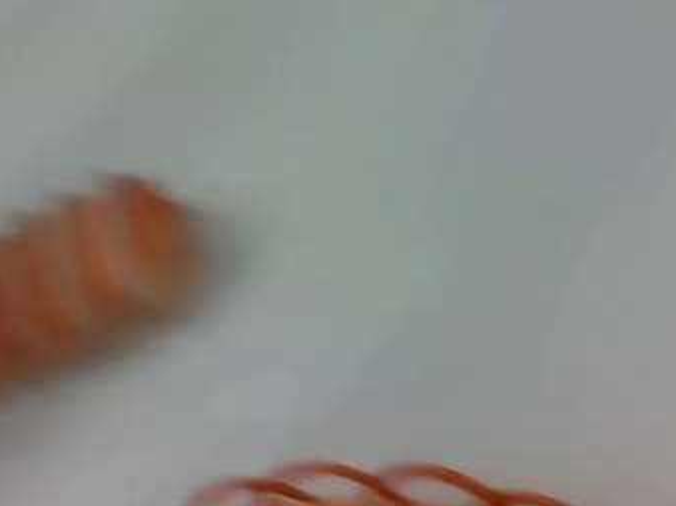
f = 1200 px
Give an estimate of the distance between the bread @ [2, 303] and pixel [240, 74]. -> 13.9 centimeters
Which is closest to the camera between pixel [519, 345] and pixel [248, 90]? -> pixel [519, 345]
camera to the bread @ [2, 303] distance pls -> 39.9 centimeters
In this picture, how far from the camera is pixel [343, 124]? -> 44.3 centimeters
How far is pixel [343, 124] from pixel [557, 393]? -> 13.6 centimeters
